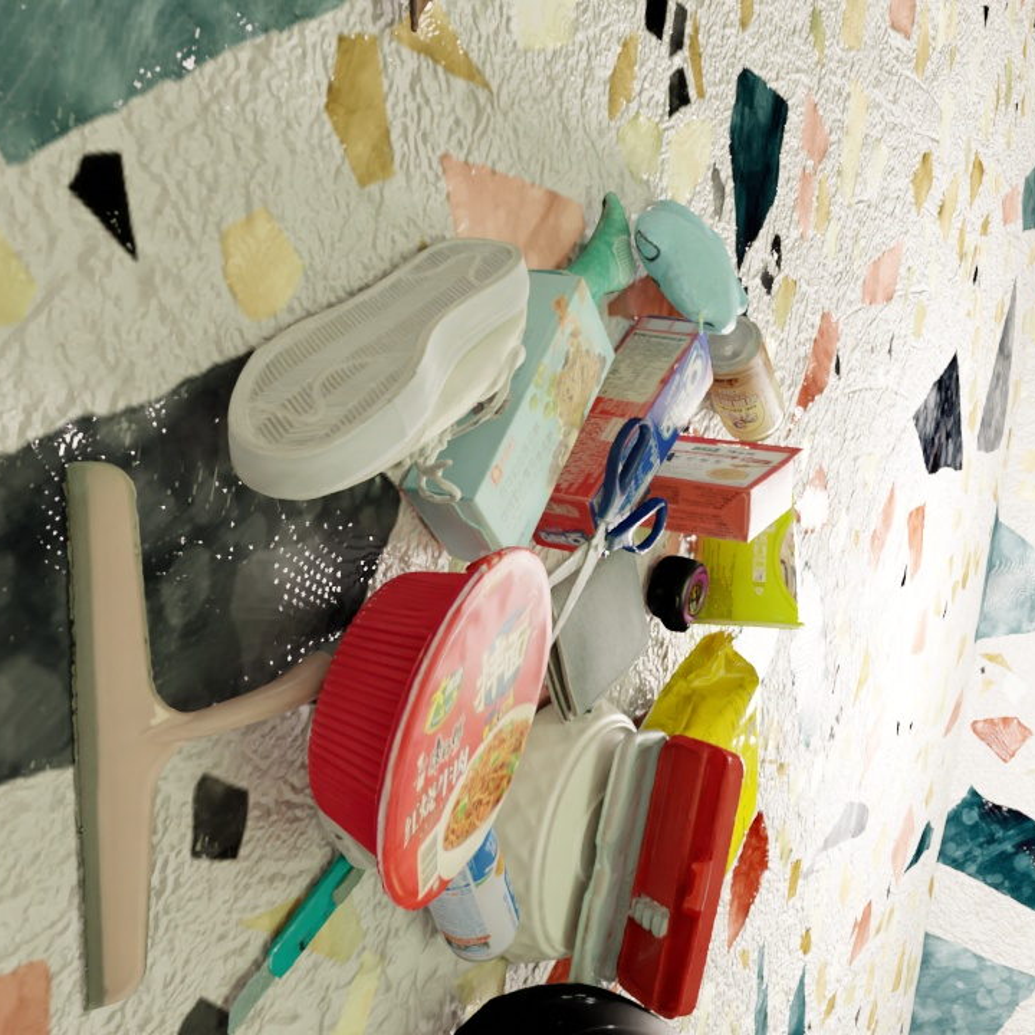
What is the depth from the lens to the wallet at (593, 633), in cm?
95.5
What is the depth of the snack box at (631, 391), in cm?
93.0
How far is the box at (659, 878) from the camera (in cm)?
96.3
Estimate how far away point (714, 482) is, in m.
0.996
